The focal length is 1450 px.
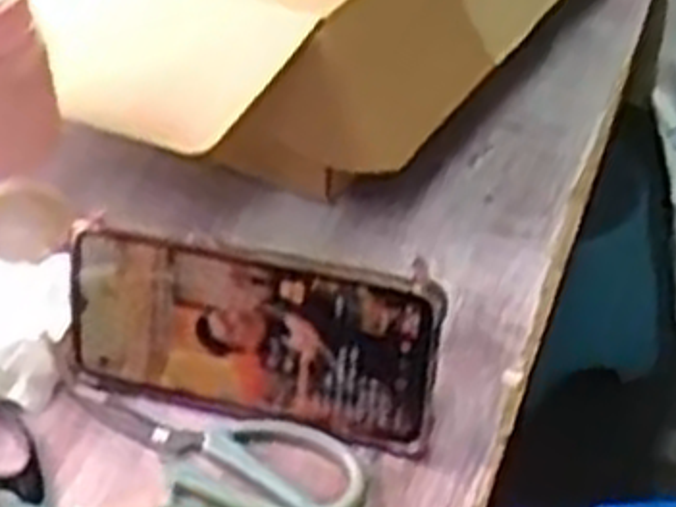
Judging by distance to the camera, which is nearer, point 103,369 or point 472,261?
point 103,369

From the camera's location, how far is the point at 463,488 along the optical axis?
627 mm

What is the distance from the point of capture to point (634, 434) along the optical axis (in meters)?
1.651

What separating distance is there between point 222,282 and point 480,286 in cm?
15.3

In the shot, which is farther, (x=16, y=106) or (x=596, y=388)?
(x=596, y=388)

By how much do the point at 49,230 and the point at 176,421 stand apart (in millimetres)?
157

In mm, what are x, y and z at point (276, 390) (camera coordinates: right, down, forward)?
(-27, 60, 646)

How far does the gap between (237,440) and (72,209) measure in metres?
0.182

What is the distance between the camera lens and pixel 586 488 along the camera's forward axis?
5.449 ft

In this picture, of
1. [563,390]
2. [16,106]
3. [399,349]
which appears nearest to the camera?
[399,349]

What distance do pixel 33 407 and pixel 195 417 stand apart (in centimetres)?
7.3

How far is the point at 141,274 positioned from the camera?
64.6 cm

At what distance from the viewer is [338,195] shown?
762mm

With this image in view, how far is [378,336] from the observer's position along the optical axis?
2.044 ft

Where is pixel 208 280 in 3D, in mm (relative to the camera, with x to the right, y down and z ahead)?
(-55, 12, 637)

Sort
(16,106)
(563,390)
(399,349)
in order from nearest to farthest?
1. (399,349)
2. (16,106)
3. (563,390)

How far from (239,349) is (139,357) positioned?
50 mm

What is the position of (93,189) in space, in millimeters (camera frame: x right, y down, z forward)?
(-123, -32, 751)

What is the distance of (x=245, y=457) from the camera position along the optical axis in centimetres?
63.9

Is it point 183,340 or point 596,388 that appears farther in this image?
point 596,388

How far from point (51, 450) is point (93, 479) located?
0.074 feet

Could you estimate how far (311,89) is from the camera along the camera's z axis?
2.402ft

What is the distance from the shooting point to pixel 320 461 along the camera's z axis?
642mm
